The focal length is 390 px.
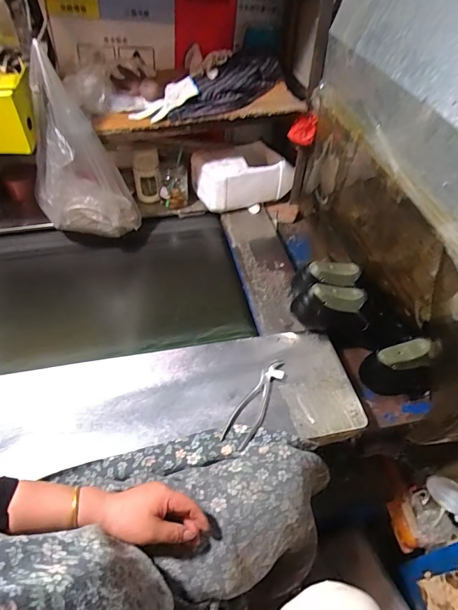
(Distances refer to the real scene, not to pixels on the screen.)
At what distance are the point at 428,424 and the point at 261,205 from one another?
2.302 feet

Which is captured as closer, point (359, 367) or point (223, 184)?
point (359, 367)

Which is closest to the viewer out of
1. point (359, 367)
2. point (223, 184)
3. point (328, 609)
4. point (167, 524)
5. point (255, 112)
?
point (167, 524)

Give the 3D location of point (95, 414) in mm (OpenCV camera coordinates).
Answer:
(-234, 192, 686)

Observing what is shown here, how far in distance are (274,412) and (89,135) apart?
0.687m

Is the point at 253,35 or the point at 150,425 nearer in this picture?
the point at 150,425

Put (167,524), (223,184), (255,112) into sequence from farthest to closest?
(223,184), (255,112), (167,524)

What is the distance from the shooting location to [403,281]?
938mm

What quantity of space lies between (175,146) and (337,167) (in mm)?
463

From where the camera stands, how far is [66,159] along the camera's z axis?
0.781 meters

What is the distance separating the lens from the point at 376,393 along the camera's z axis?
0.808 m

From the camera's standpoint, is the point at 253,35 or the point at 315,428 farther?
the point at 253,35

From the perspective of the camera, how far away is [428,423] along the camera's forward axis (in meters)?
0.775

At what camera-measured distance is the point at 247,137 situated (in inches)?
48.45

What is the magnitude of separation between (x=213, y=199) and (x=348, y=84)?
1.367 ft

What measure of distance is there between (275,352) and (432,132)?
450mm

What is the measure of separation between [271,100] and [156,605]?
103.7cm

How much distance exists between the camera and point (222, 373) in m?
0.733

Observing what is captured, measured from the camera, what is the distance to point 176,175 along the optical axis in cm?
106.6

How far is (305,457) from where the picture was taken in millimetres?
650

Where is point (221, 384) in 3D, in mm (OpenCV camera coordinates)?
(-14, 147, 718)

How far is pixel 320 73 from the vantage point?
880 millimetres

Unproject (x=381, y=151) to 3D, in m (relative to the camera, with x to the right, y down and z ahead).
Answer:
(0.288, -0.289, 0.735)
